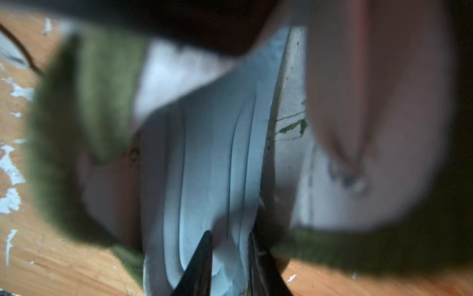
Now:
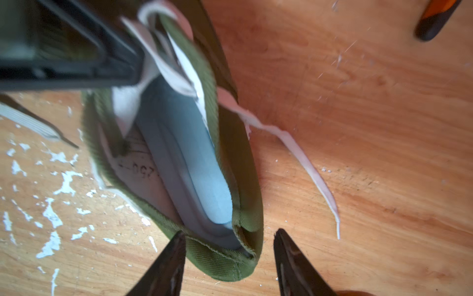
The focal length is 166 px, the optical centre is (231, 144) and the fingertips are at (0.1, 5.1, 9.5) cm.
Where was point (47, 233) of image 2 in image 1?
[3, 189]
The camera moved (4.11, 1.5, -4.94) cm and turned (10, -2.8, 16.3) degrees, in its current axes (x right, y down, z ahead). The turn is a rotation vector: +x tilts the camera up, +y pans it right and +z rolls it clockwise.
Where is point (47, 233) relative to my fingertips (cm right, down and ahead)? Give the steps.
Same point in image 1: (3, 189)
Lens distortion: small
Corrected for the turn = (3, 189) rotated by (-10, 2.8, -16.3) degrees = (30, 283)
Shift in y = 283 − 233 = 50 px
Pixels from centre = 283 − 144 = 139 px
Depth = (focal length × move down − pixels from centre × move ahead) ÷ shift = (166 × 1.5 − 139 × (-4.94)) ÷ 50 = (249 − (-686.66)) ÷ 50 = 935.66 ÷ 50 = 18.7 cm
Right of the camera ≈ -20.7 cm
Down from the camera ≈ 9.5 cm
Offset = (right, down, depth) − fingertips = (-20.7, 9.5, 18.7) − (0.1, 5.1, 9.5) = (-20.8, 4.4, 9.2) cm
Between the fingers? no
